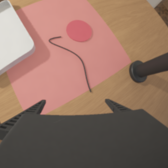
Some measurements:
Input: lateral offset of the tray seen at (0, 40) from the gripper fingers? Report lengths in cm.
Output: Left 27.3 cm.
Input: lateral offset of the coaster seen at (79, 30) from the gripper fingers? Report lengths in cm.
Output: Right 3.1 cm.
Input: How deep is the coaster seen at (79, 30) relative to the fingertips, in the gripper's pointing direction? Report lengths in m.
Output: About 0.288 m.
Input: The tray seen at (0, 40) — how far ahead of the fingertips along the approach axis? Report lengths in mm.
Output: About 245 mm.
